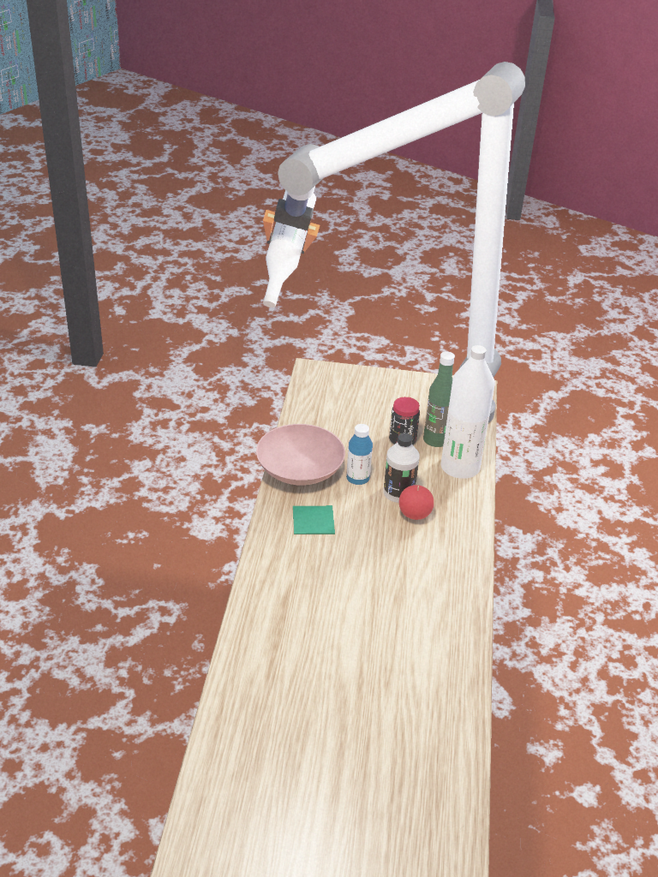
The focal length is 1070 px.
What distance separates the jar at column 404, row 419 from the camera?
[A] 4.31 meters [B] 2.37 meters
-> B
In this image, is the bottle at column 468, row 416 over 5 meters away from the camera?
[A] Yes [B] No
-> B
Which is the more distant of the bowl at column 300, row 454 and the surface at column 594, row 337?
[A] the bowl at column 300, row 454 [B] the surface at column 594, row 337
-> B
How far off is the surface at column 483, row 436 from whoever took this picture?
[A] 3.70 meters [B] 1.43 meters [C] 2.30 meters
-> C
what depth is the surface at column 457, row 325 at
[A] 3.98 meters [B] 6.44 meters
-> A
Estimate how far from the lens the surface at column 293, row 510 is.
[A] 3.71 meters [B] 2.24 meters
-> B
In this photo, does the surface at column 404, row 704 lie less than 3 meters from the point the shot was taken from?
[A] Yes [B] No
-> A
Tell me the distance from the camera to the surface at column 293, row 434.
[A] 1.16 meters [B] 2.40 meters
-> B
